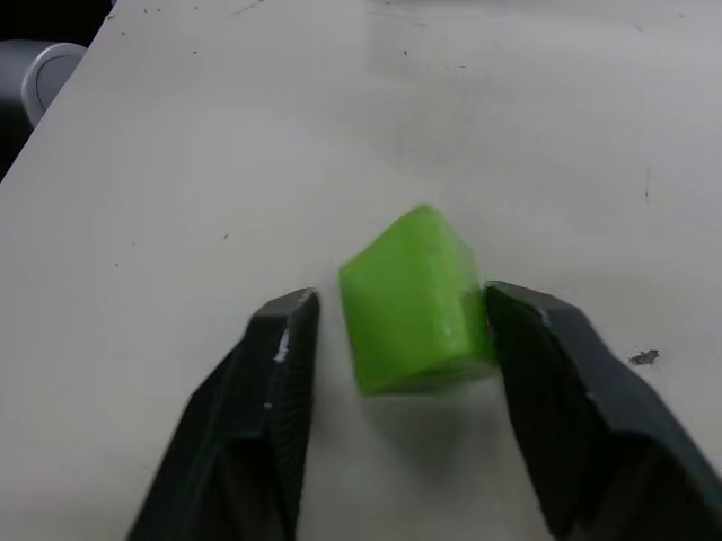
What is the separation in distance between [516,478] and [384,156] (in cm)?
7.9

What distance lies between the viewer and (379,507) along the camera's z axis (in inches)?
3.13

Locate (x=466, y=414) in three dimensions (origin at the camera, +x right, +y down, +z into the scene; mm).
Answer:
(21, 30, 89)

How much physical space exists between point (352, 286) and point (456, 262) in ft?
0.073

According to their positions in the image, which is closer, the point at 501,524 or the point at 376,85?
the point at 501,524

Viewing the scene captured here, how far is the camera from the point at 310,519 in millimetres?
78

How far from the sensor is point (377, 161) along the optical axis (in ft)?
0.374

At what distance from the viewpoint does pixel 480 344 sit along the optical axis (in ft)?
0.261

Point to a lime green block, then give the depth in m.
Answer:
(415, 299), 0.080 m

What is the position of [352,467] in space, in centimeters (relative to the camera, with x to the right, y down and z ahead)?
(-0.2, 3.8, 8.3)

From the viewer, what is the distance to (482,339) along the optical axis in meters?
0.081

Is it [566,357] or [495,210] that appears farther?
[495,210]

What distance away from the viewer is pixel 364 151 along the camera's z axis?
11.6cm

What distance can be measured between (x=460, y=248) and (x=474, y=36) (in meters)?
0.081

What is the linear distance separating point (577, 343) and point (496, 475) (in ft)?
0.107

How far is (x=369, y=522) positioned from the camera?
0.256 feet

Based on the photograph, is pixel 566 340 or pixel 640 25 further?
pixel 640 25

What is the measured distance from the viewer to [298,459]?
2.80 inches
